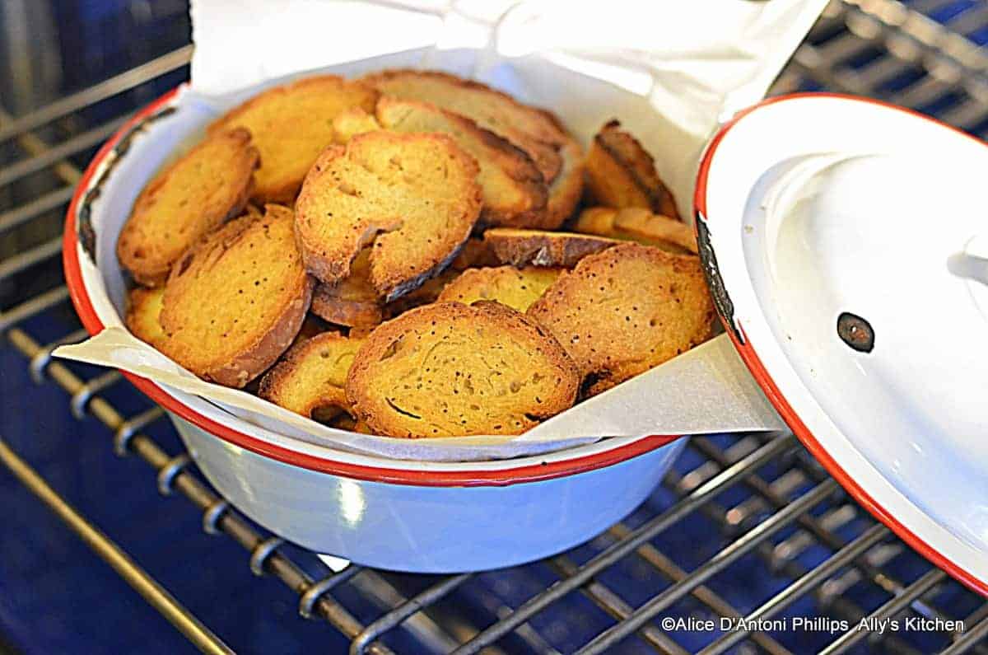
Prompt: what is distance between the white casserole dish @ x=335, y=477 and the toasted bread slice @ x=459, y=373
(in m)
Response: 0.051m

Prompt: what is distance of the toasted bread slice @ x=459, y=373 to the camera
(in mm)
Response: 547mm

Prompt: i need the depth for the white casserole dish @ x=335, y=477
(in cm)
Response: 52.8cm

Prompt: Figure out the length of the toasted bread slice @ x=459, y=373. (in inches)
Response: 2.7in

